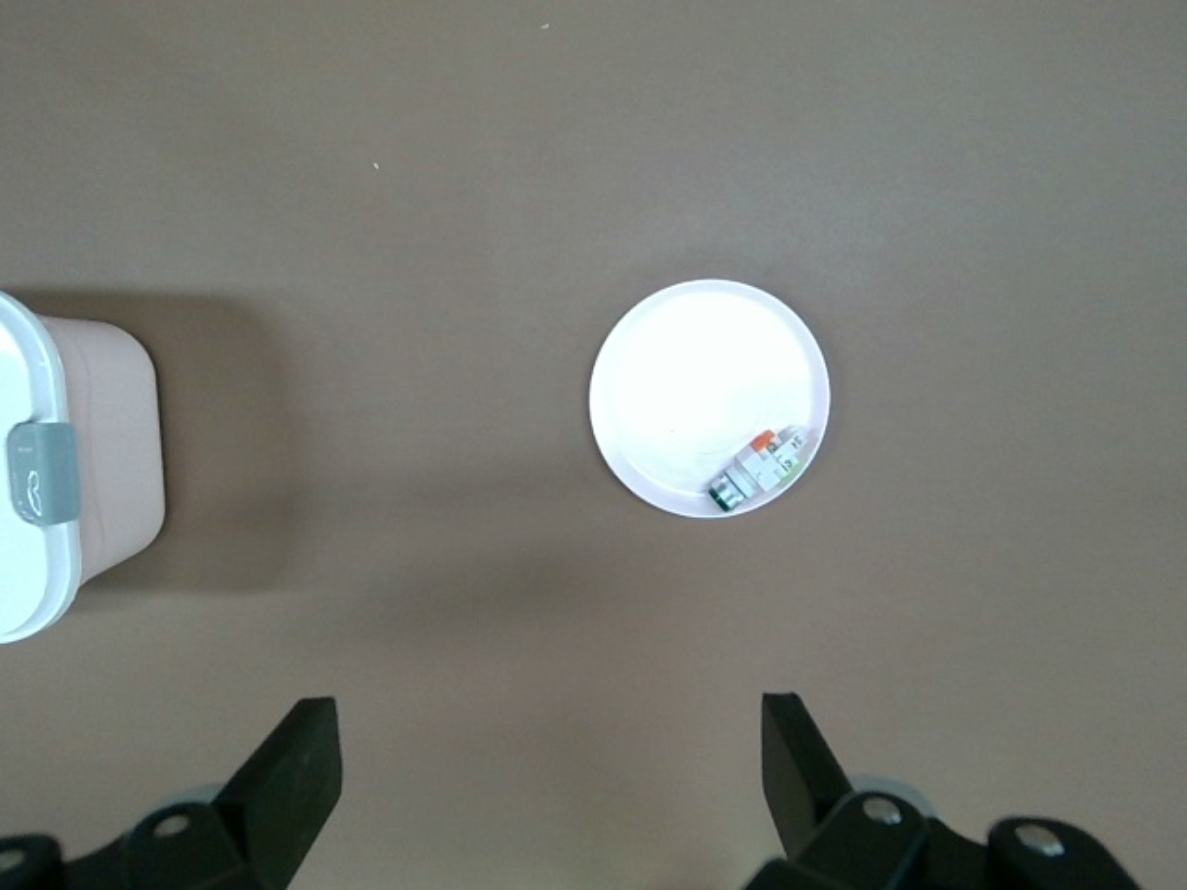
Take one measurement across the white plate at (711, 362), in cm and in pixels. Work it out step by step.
True size ≈ 18.5 cm
Edge pixels: (590, 398), (829, 398)
Apparent size = 829 - 590 = 239 px
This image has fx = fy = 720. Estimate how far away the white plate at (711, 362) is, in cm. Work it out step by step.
Distance from the camera = focal length * true size / apparent size = 720 * 18.5 / 239 = 55.7 cm
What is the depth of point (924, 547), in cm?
57.6
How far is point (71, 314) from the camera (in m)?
0.593
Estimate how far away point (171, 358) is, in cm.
59.4
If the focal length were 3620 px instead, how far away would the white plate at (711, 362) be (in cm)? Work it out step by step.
Distance from the camera = focal length * true size / apparent size = 3620 * 18.5 / 239 = 280.2 cm
